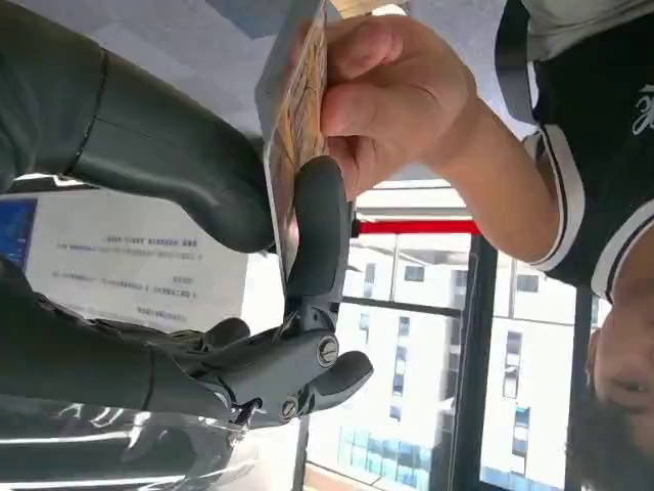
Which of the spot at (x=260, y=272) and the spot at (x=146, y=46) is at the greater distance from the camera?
spot at (x=260, y=272)
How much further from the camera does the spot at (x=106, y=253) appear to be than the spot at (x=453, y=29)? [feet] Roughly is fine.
7
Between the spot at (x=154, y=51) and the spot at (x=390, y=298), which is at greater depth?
spot at (x=390, y=298)
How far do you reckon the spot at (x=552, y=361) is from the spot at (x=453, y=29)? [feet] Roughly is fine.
8
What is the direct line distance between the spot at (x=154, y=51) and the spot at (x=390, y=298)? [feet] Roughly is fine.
9
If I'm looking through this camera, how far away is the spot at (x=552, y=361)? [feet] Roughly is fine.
11
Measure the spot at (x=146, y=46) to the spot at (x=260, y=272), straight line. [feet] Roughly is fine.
6
